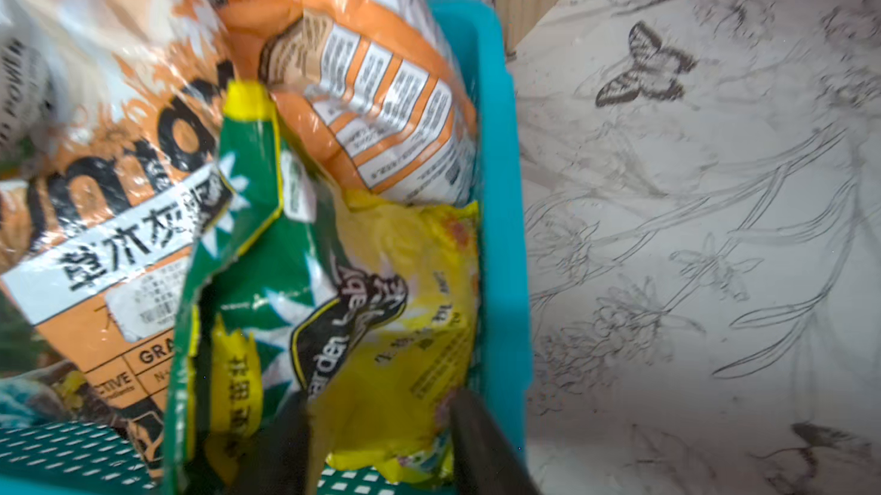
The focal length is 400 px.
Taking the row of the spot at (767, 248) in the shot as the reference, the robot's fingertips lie below it.
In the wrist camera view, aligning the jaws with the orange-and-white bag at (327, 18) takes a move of 0.02 m left and 0.07 m up.
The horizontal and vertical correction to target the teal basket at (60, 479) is 0.13 m left and 0.09 m down.
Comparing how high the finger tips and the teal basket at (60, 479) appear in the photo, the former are higher.
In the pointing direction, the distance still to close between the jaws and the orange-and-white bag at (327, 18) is 0.11 m.
